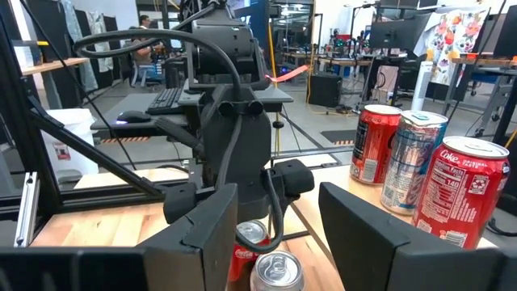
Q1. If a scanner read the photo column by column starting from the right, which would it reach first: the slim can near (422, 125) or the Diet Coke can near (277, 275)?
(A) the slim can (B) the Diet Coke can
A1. A

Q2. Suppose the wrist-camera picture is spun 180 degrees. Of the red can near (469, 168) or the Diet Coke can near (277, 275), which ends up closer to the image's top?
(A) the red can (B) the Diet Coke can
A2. B

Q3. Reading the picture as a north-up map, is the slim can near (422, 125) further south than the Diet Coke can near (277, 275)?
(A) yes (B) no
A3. B

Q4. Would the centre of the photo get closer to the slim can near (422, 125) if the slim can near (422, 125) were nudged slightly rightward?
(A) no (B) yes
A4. A

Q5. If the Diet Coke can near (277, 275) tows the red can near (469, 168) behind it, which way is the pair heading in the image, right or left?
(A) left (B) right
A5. A

